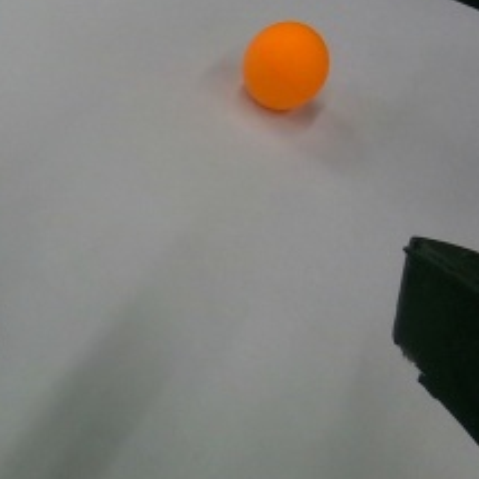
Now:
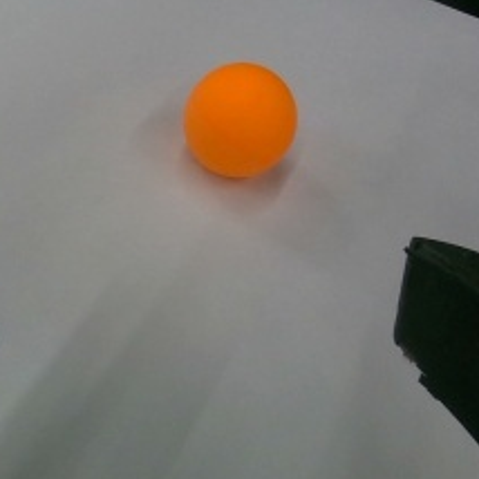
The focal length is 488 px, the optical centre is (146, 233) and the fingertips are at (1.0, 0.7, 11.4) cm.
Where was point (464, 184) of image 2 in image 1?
[457, 130]
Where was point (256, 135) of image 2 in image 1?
[298, 75]
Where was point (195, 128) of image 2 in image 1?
[251, 70]
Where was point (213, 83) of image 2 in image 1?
[268, 35]
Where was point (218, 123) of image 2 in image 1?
[270, 66]
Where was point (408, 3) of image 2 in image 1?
out of view
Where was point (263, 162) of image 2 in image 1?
[302, 96]
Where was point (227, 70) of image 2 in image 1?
[279, 26]
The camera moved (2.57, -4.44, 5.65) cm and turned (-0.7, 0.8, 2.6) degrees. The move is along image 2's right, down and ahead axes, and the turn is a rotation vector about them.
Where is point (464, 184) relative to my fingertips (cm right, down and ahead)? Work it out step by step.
In image 1: (457, 130)
Lens distortion: small
Without the rotation = (457, 130) rotated by (0.7, -0.8, -2.6) degrees = (443, 111)
Shift in y = 111 - 184 = -73 px
Pixels from centre = 111 - 233 = -122 px
Depth = (focal length × move down - pixels from centre × move ahead) / shift = (488 × (-4.44) - (-122) × 5.65) / (-73) = (-2166.72 - (-689.3)) / (-73) = -1477.42 / (-73) = 20.2 cm
Right of the camera ≈ 13.3 cm
Down from the camera ≈ -2.0 cm
Offset = (right, down, depth) - fingertips = (13.3, -2.0, 20.2) - (1.0, 0.7, 11.4) = (12.3, -2.7, 8.8) cm
Between the fingers? no
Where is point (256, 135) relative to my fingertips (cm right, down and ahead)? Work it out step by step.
In image 1: (298, 75)
Lens distortion: small
Without the rotation = (298, 75) rotated by (0.7, -0.8, -2.6) degrees = (284, 62)
Shift in y = 62 - 135 = -73 px
Pixels from centre = 62 - 233 = -171 px
Depth = (focal length × move down - pixels from centre × move ahead) / shift = (488 × (-4.44) - (-171) × 5.65) / (-73) = (-2166.72 - (-966.15)) / (-73) = -1200.57 / (-73) = 16.4 cm
Right of the camera = (x - centre x) × depth / focal length = (256 - 146) × 16.4 / 488 = 3.7 cm
Down from the camera = (y - centre y) × depth / focal length = (135 - 233) × 16.4 / 488 = -3.3 cm
Offset = (right, down, depth) - fingertips = (3.7, -3.3, 16.4) - (1.0, 0.7, 11.4) = (2.7, -4.0, 5.0) cm
Between the fingers? no
